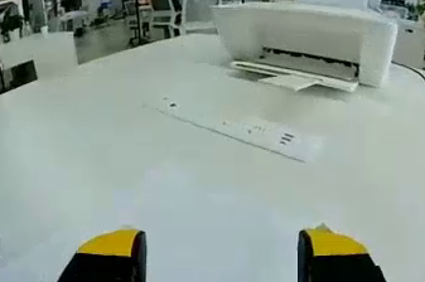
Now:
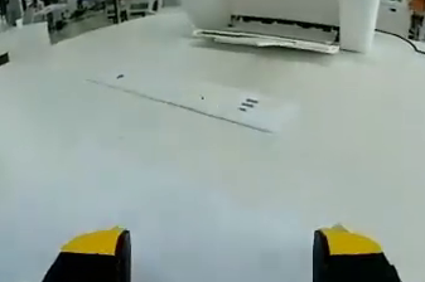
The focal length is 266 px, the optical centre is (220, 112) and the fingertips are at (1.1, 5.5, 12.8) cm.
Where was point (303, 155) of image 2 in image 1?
[328, 181]
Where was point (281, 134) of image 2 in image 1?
[311, 163]
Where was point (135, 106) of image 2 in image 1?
[177, 132]
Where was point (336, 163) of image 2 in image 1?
[352, 187]
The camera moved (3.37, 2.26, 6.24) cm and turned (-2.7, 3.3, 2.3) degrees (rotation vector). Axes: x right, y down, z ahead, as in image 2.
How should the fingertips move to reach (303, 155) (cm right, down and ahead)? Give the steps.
In image 1: (328, 181)
Lens distortion: too large to triangulate
Depth ≈ 19.5 cm
Right of the camera ≈ 6.3 cm
Down from the camera ≈ 3.3 cm
From the fingertips = (right, down, depth) − fingertips = (6.3, 3.3, 19.5) − (1.1, 5.5, 12.8) = (5.2, -2.2, 6.7) cm
If I closed now, would that point be between the fingertips? no
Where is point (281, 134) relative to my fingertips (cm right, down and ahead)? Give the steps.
In image 1: (311, 163)
Lens distortion: too large to triangulate
Depth ≈ 22.2 cm
Right of the camera = (x − centre x) × depth ÷ focal length = (281 − 220) × 22.2 ÷ 266 = 5.1 cm
Down from the camera = (y − centre y) × depth ÷ focal length = (134 − 112) × 22.2 ÷ 266 = 1.8 cm
From the fingertips = (right, down, depth) − fingertips = (5.1, 1.8, 22.2) − (1.1, 5.5, 12.8) = (4.0, -3.7, 9.4) cm
If I closed now, would that point be between the fingertips? no
